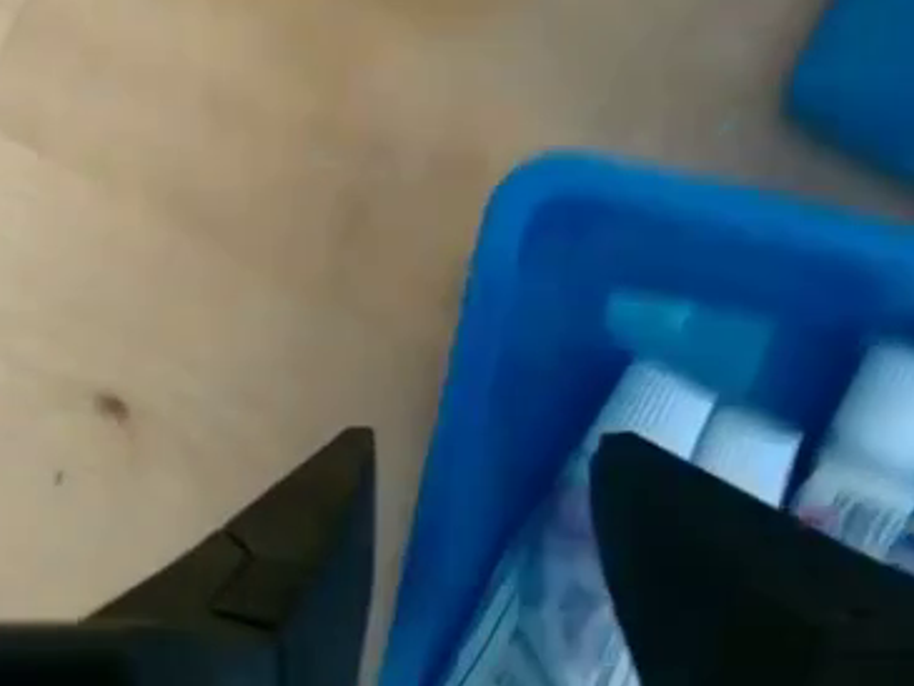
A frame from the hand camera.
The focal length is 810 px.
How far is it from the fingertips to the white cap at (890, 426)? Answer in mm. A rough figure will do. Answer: 83 millimeters
